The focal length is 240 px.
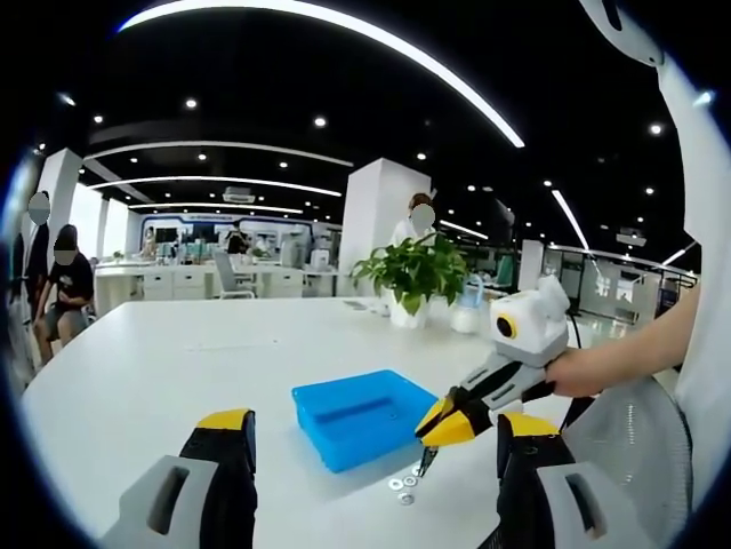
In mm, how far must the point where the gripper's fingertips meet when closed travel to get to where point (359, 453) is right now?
156

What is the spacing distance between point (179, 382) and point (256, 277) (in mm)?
2475

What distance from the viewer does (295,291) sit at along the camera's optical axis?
2.688 m

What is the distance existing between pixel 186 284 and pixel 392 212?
2681mm

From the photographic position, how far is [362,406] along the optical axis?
1.133 feet

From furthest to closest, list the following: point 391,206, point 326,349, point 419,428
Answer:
point 391,206, point 326,349, point 419,428

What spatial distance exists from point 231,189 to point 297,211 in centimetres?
166.8

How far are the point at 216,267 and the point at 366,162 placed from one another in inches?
111.70

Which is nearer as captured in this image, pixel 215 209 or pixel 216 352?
pixel 216 352

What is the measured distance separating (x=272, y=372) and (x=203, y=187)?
5532 millimetres

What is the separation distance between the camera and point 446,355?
607 millimetres

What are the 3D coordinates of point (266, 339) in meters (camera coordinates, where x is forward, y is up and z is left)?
(0.583, -0.108, 0.297)

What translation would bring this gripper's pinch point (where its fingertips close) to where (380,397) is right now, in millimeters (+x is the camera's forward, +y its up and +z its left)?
(252, -102, 0)

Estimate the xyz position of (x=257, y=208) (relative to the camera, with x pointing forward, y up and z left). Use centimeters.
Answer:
(456.2, 196.5, 267.3)

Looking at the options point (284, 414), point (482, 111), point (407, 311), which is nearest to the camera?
point (284, 414)

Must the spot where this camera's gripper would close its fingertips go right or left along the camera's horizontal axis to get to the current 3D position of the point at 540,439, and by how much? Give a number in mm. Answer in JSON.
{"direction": "right", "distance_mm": 60}

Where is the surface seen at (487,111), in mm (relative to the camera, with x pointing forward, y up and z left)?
(1306, 1440, -834)

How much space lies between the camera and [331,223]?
5075mm

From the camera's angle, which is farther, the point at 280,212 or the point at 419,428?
the point at 280,212

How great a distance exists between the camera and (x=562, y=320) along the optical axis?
0.604ft

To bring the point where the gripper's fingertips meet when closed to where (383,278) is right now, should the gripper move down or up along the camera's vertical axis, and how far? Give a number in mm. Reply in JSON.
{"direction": "up", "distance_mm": 122}

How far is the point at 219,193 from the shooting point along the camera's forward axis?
13.661ft

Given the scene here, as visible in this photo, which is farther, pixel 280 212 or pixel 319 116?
pixel 280 212

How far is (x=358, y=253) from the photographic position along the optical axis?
10.895ft

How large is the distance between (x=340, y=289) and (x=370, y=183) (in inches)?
64.63

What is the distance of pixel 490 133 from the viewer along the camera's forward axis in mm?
2072

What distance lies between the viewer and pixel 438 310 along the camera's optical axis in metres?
1.198
